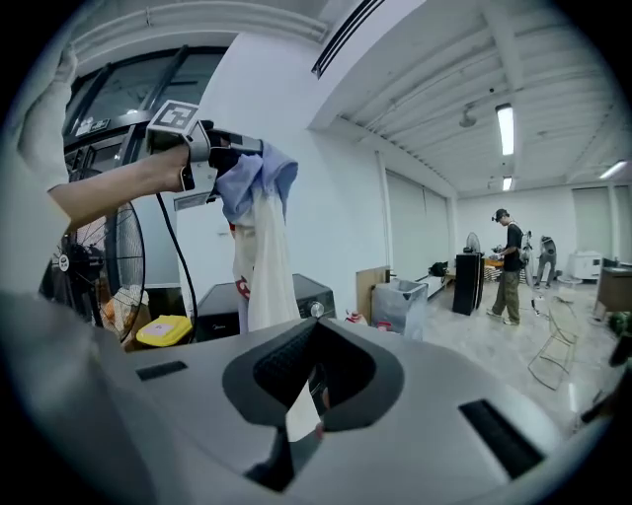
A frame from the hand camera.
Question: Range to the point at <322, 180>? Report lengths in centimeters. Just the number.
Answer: 155.5

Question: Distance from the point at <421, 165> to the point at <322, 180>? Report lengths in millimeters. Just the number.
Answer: 2637

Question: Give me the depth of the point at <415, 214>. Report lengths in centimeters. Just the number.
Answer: 289.0

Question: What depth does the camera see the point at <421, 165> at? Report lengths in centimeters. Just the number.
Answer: 263.6

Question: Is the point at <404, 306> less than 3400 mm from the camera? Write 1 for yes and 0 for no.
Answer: 1

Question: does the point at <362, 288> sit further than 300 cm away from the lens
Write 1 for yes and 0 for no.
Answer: 0

